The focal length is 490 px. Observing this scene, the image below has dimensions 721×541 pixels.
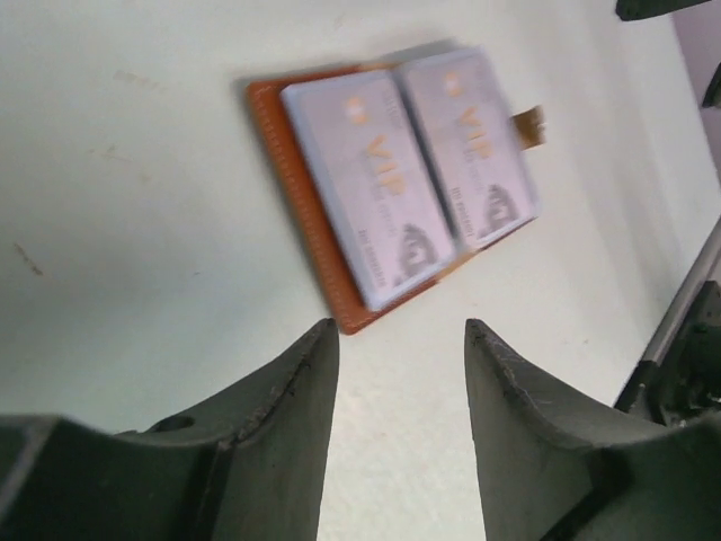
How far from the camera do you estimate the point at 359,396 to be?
20.2cm

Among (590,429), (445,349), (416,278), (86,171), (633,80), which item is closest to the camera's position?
(590,429)

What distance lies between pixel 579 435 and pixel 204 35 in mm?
183

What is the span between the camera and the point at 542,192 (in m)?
0.303

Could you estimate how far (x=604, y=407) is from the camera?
0.079 meters

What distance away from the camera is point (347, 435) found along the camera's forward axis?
0.645 feet

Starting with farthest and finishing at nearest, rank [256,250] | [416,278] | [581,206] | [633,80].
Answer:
1. [633,80]
2. [581,206]
3. [416,278]
4. [256,250]

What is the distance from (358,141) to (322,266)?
0.179 feet

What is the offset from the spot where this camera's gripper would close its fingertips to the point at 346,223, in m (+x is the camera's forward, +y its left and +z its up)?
(0.045, 0.018, 0.037)

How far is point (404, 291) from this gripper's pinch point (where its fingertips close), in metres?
0.061

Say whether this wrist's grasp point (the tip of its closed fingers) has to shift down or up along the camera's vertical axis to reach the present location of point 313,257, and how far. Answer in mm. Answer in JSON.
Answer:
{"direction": "up", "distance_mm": 23}

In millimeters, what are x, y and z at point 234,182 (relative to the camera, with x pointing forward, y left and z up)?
(182, 45, 32)

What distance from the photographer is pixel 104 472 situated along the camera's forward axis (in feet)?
0.132

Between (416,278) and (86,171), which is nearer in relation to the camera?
(86,171)

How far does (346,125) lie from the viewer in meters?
0.199

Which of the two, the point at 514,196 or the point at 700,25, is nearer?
the point at 514,196

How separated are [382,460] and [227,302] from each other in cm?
9.4

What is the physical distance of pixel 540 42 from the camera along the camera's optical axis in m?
0.325

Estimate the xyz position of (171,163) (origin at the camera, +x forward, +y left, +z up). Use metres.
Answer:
(0.169, 0.063, 0.036)

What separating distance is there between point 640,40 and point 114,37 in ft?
1.533

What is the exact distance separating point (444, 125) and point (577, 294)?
0.532 ft

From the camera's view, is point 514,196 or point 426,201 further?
point 514,196

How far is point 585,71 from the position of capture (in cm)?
36.0

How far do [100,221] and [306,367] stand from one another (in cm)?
9.2

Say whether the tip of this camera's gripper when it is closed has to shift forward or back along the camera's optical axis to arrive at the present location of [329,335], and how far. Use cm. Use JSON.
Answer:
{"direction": "back", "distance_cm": 1.8}

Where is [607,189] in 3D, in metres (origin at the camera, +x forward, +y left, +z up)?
(0.359, -0.192, 0.063)

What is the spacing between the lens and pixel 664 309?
0.398 metres
